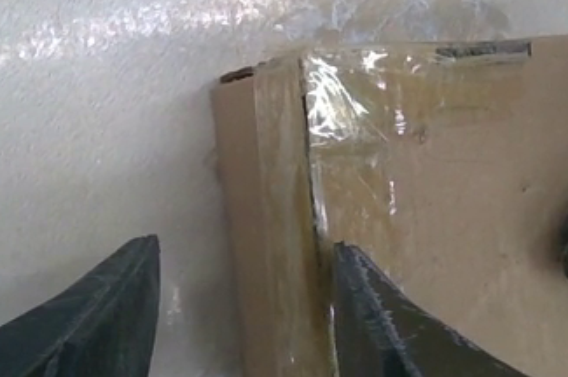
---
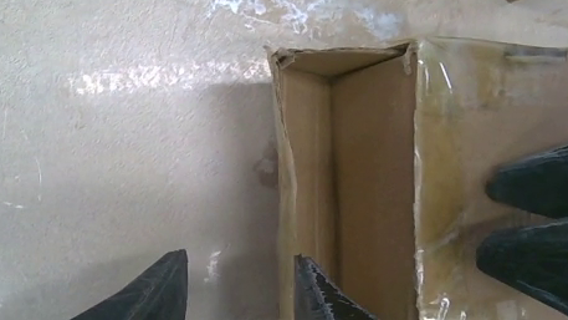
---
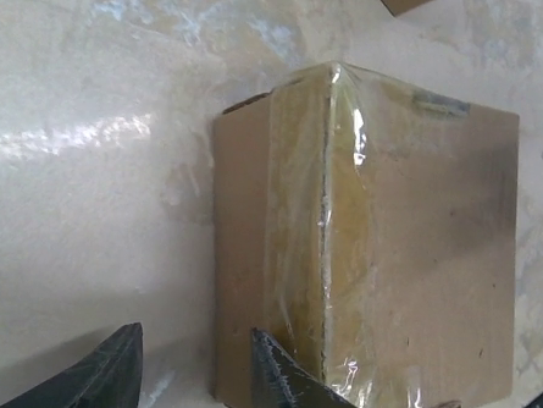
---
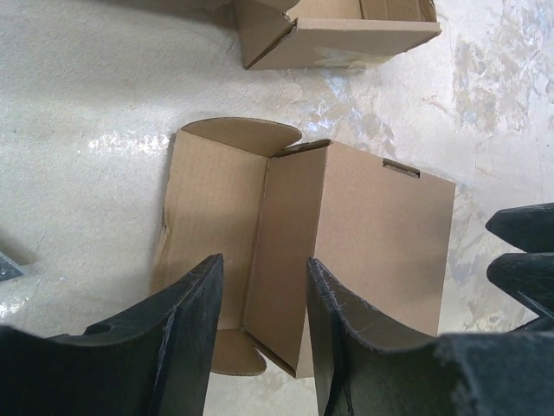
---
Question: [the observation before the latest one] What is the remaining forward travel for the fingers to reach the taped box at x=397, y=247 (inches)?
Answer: Approximately 0.9 inches.

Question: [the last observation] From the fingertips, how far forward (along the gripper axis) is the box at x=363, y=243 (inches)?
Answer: Approximately 0.7 inches.

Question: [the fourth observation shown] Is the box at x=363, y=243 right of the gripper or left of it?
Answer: Right.

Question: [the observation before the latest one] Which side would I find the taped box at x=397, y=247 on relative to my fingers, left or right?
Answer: Right.

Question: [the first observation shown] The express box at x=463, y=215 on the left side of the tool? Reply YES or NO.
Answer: NO.

